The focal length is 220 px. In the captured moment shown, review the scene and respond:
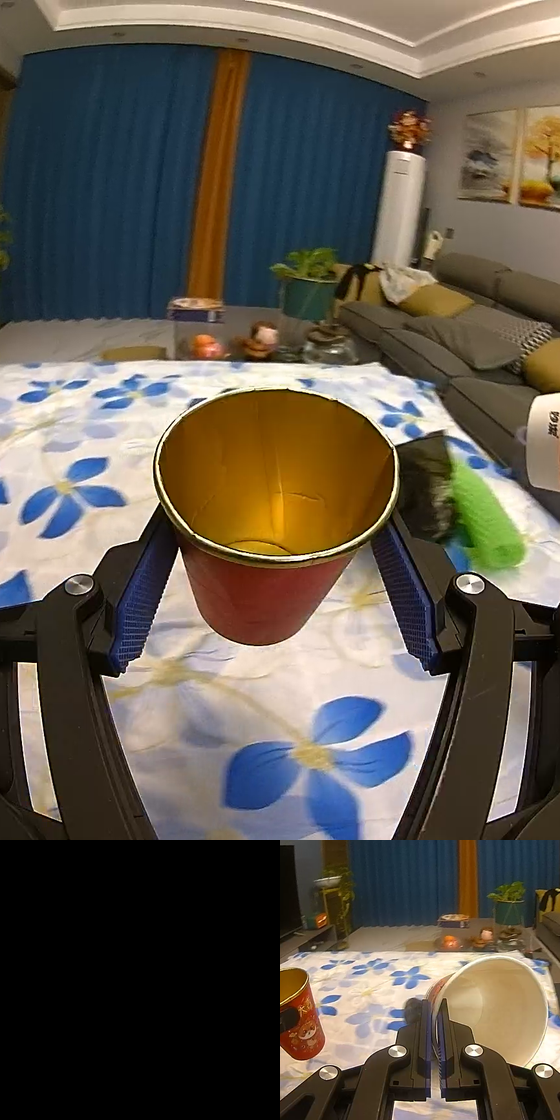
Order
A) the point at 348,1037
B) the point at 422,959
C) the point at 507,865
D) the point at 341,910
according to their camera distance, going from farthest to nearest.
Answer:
the point at 507,865 > the point at 341,910 > the point at 422,959 > the point at 348,1037

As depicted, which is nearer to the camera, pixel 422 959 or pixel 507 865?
pixel 422 959

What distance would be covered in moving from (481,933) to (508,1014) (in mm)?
1341

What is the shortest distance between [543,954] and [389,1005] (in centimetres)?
106.6

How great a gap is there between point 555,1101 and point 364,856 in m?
3.634

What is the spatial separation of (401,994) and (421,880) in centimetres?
295.5

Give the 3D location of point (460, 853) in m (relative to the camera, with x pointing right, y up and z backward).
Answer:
(0.554, 1.763, -2.768)

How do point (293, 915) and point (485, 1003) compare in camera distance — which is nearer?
point (485, 1003)

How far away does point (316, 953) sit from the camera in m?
0.731

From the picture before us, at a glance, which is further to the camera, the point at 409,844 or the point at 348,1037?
the point at 409,844

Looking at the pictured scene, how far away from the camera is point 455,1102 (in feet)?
0.801

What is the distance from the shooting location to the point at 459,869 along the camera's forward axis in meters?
2.871

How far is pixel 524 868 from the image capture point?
8.789ft

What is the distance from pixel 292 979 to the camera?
214mm

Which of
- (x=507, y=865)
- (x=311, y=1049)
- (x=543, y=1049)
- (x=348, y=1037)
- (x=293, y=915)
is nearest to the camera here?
(x=311, y=1049)

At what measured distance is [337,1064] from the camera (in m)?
0.308

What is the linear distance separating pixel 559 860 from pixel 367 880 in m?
2.962

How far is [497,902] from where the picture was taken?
4.186 ft

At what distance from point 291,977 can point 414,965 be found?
408 millimetres

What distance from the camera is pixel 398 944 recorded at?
267.7cm

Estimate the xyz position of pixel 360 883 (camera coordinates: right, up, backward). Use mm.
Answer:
(-951, 1488, -3203)

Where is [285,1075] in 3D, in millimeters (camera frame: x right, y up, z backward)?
(-205, -151, -278)

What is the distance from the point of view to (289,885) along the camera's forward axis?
1.688 meters
